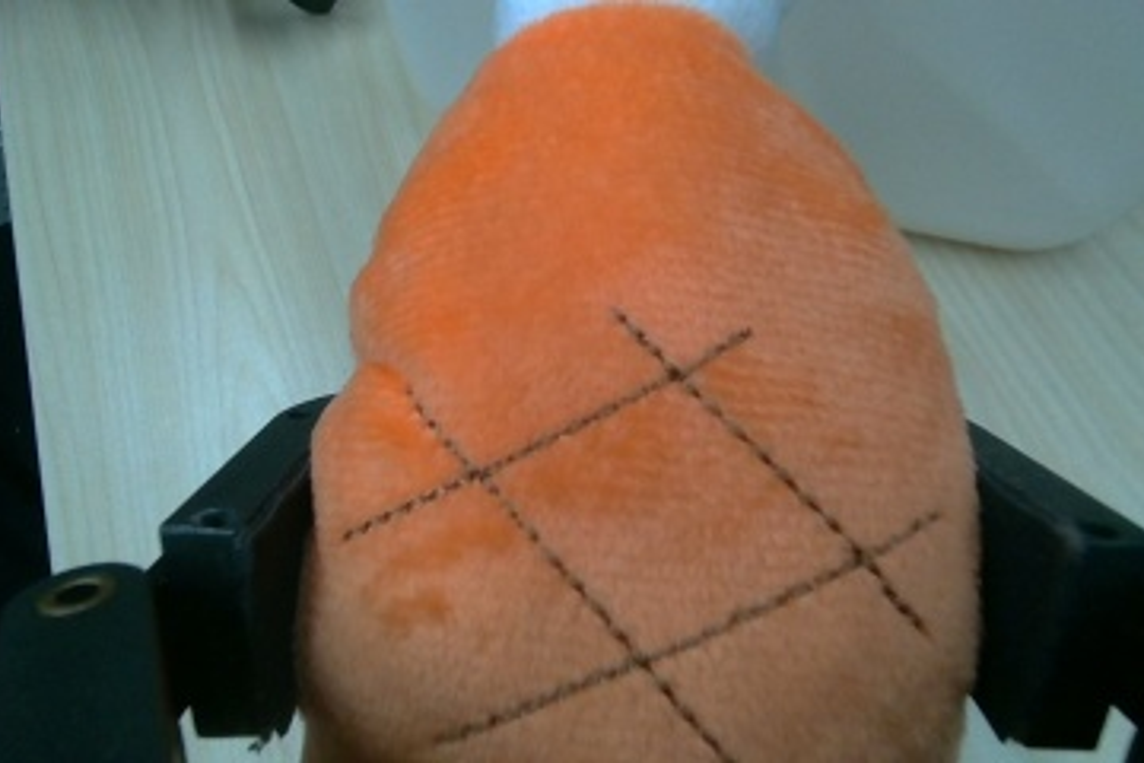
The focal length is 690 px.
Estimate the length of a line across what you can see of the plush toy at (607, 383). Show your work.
Real size ~ 5.7 cm
Edges: (351, 383), (951, 383)
Apparent size = 951 - 351 = 600 px
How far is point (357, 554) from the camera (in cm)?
6.2
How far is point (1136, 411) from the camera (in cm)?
21.3
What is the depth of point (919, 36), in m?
0.166
